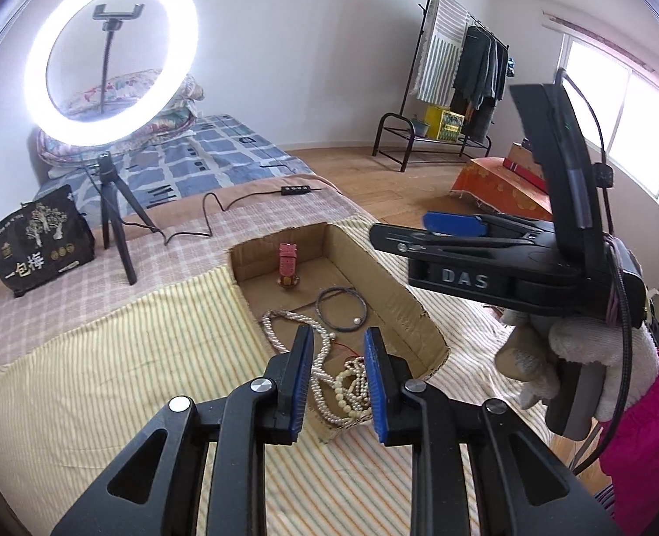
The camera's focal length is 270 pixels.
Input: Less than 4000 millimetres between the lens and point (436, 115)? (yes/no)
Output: yes
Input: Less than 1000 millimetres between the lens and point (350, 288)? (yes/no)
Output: yes
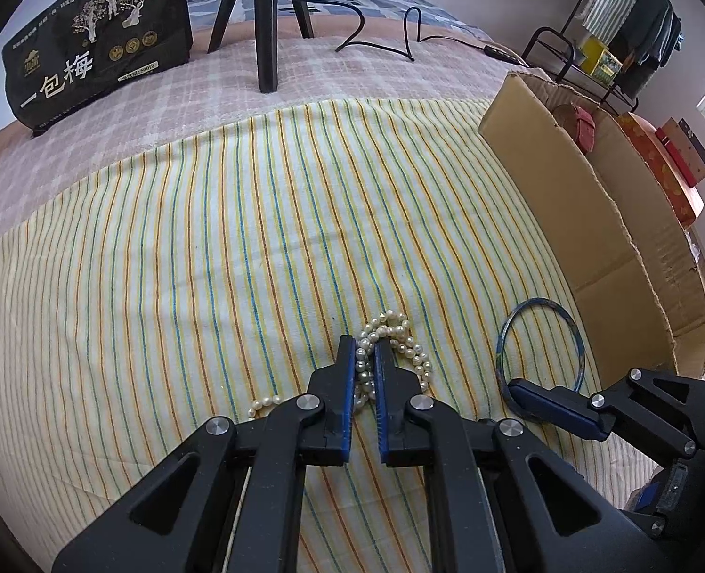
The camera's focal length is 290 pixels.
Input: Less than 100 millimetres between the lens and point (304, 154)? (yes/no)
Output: no
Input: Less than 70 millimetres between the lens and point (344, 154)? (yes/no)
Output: no
